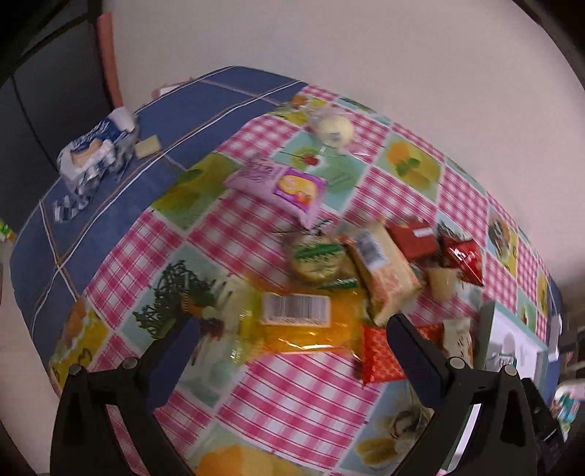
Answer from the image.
[request] The checked tablecloth near (293, 403) vs the beige packet near (384, 271): is the first one farther from the camera? Reply YES or NO.
[reply] NO
[request] Who's closer to the camera, the purple packet near (282, 183) or the red-orange packet near (380, 355)?
[reply] the red-orange packet
[request] Which is the more faraway one, the green cracker packet near (318, 256) or the spot at (392, 129)?
[reply] the spot at (392, 129)
[request] How much greater is the camera distance to the spot at (176, 179) than to the barcode label near (296, 311)? Round it.
[reply] approximately 9 cm
[request] How far away does the spot at (294, 72) sit from the point where this was shot? Round it.
[reply] approximately 40 cm
[request] Roughly how far is the green cracker packet near (318, 256) from the purple packet near (282, 183) in the actual scene? Round it.
[reply] approximately 8 cm
[request] Please report the distance between the lens and the spot at (355, 166). Round it.
[reply] approximately 30 cm
[request] i need the depth for the spot at (146, 104)
Round it.
[reply] approximately 33 cm
